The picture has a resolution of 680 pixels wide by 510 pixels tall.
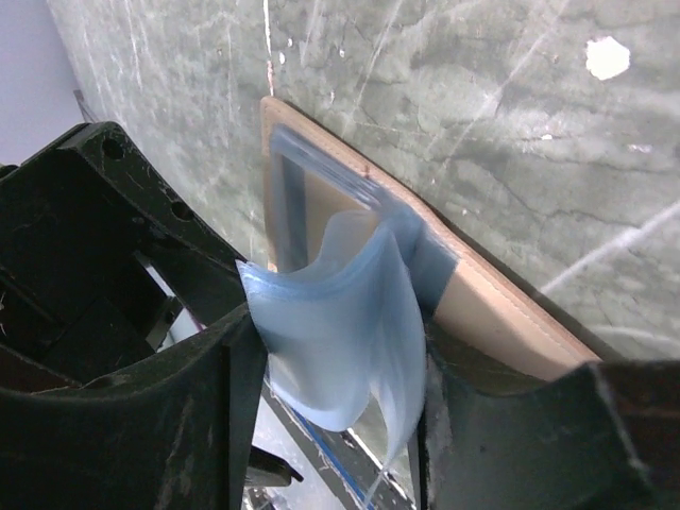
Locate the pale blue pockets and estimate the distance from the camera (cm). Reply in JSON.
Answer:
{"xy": [340, 319], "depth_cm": 11.1}

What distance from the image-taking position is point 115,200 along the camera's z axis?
6.08 inches

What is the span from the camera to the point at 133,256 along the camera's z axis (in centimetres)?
17.5

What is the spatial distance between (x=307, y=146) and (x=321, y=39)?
40mm

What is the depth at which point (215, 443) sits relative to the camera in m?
0.09

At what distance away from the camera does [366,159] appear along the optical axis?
0.452ft

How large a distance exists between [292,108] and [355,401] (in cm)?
10.8

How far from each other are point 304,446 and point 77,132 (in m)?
0.28

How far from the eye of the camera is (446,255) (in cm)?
12.1

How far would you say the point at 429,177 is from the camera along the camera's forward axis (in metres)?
0.12

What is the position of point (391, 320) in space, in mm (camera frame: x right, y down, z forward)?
(12, 19, 116)

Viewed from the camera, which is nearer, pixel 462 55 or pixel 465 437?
pixel 465 437

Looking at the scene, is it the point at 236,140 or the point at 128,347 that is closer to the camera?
the point at 128,347

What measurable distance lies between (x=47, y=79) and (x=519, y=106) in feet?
2.17

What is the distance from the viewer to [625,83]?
0.07 metres

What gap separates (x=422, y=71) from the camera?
4.16 inches

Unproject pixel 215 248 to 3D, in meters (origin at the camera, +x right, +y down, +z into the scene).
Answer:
(-0.051, -0.002, 0.162)

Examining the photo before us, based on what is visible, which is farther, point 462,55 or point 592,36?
point 462,55
